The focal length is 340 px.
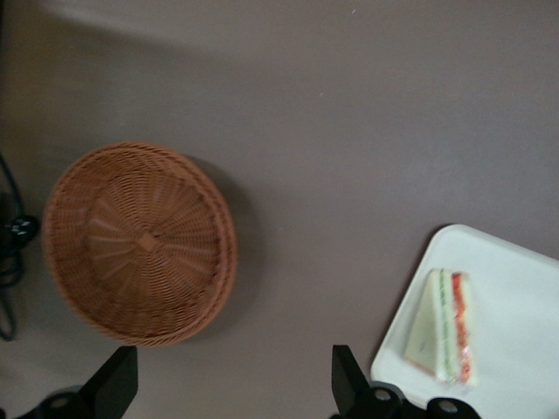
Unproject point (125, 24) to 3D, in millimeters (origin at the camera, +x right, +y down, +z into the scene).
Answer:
(-230, -279, 494)

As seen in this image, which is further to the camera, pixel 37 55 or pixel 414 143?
pixel 37 55

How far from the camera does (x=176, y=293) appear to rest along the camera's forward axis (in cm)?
51.4

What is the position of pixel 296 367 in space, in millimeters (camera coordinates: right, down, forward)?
(22, 234, 517)

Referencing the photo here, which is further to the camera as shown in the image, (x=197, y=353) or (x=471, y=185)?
(x=197, y=353)

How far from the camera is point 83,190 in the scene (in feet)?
1.616

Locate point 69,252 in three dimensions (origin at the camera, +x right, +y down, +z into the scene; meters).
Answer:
(-0.320, 0.058, 0.507)

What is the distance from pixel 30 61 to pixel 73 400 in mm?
605

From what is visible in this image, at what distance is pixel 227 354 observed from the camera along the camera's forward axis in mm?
530

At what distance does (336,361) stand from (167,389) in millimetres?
520

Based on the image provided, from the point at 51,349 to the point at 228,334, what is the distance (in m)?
0.317

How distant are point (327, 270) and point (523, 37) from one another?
393 millimetres

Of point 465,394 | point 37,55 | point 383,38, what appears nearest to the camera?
point 383,38

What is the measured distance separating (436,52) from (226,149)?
0.310m

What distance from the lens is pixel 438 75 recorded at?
0.443 meters

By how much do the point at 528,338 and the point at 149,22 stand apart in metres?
0.697

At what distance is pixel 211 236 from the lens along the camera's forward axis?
1.617ft

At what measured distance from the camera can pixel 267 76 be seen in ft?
1.555

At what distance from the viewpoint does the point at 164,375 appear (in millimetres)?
550

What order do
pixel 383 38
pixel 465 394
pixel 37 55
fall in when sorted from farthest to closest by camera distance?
pixel 37 55
pixel 465 394
pixel 383 38

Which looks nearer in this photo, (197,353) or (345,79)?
(345,79)

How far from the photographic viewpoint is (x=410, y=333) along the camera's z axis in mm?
485

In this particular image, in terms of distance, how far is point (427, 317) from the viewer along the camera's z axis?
47.9cm
